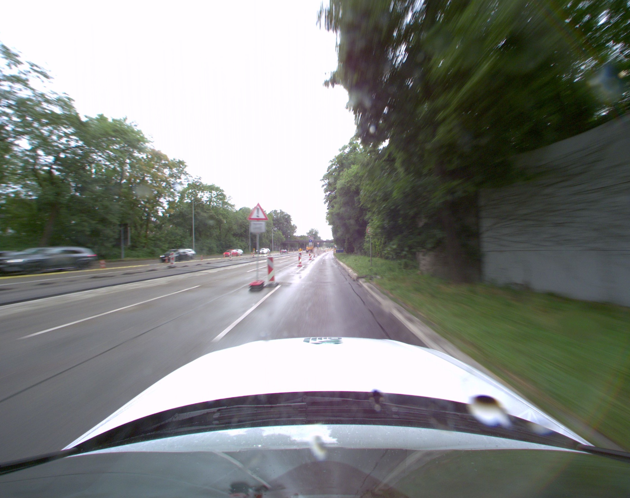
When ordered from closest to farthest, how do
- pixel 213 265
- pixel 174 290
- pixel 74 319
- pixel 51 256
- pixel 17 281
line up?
pixel 74 319 < pixel 174 290 < pixel 17 281 < pixel 51 256 < pixel 213 265

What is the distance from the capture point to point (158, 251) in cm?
3526

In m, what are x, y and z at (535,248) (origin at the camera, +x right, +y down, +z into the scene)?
(6.56, 0.02, 7.15)

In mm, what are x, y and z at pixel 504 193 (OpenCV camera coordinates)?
(6006, -1737, 7660)

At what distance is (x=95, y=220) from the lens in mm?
25684

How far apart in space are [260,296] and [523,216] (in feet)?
28.3

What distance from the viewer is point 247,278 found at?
12.5 metres

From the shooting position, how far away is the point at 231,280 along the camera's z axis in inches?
450

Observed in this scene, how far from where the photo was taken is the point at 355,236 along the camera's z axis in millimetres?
33399

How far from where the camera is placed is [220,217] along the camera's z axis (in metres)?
46.9

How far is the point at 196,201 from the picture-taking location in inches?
1826

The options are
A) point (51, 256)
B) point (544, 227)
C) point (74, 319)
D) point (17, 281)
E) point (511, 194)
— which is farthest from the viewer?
point (51, 256)

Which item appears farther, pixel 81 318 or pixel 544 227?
pixel 544 227

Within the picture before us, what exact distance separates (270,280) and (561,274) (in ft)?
31.4

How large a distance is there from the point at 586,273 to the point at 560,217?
1580mm

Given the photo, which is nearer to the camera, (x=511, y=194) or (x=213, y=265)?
(x=511, y=194)

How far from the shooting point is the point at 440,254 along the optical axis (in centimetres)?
924

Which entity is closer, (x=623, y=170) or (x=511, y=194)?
(x=623, y=170)

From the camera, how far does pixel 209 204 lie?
5062 centimetres

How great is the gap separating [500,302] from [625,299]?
3146mm

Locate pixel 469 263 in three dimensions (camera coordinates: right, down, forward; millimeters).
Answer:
(5302, 547, 8308)

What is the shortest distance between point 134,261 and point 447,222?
3349cm

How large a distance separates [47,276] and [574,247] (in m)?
23.6
